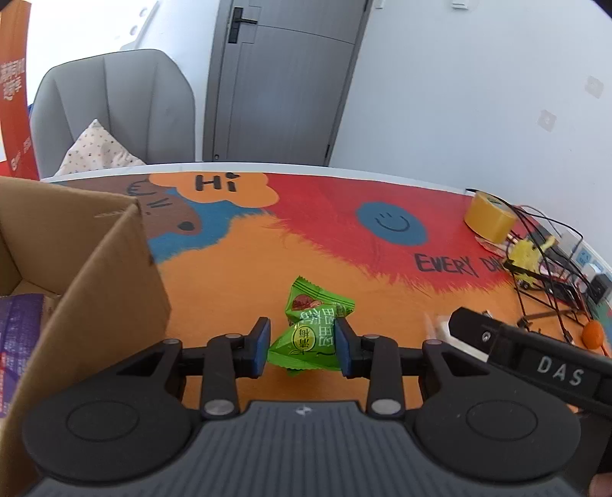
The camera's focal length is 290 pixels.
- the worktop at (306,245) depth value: 26.9 cm
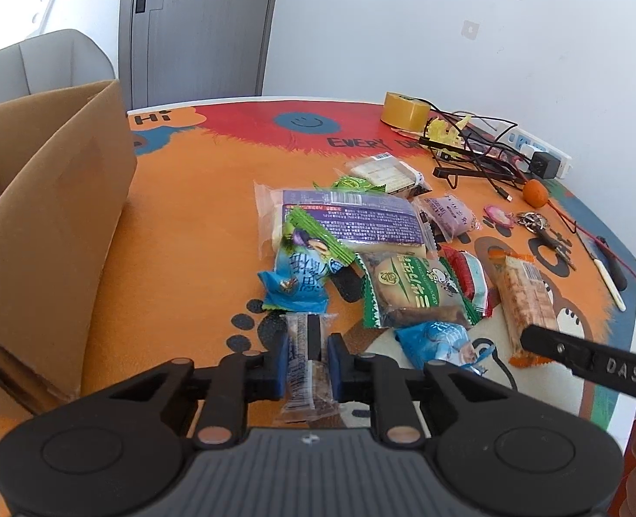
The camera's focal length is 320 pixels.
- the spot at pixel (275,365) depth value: 10.1 cm
